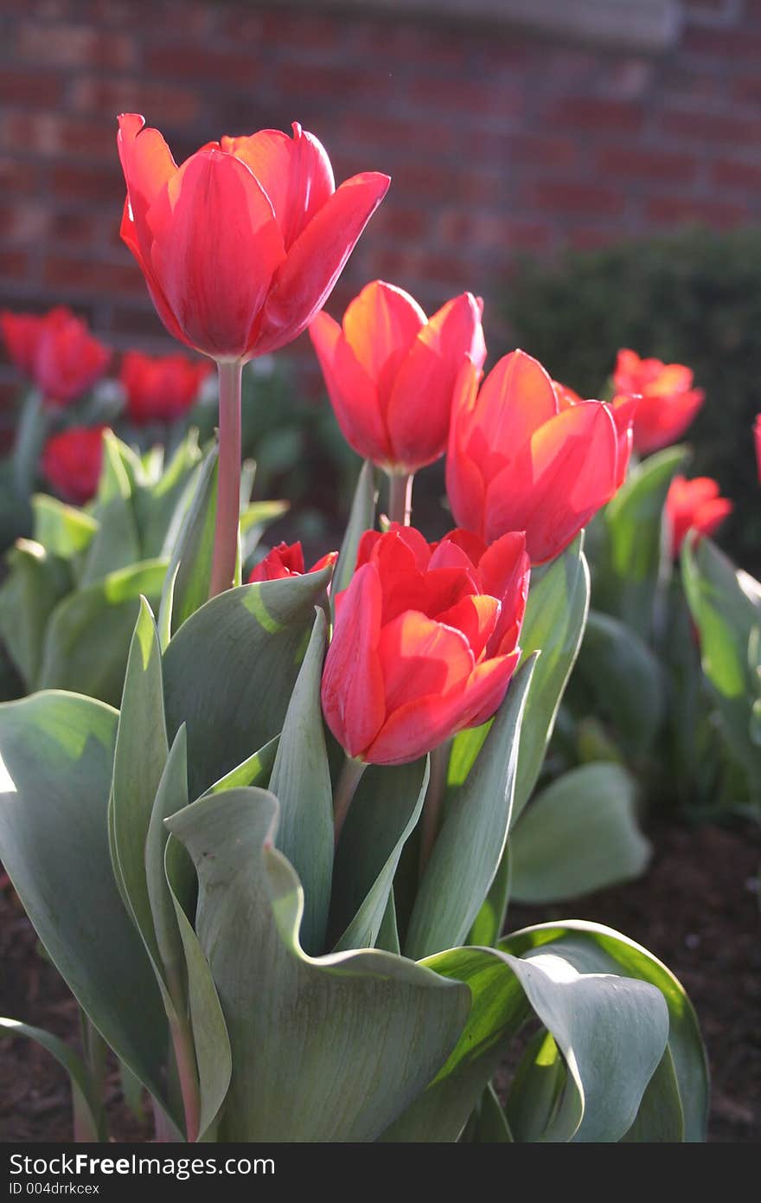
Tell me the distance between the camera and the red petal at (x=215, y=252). It's roughly 2.1ft from the lens.
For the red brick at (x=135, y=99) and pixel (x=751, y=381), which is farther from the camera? The red brick at (x=135, y=99) is more distant.
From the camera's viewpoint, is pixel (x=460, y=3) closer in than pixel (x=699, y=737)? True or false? False
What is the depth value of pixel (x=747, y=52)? Estimated at 8.6ft.
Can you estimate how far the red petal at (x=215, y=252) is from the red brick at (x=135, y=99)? The distance is about 6.1ft.
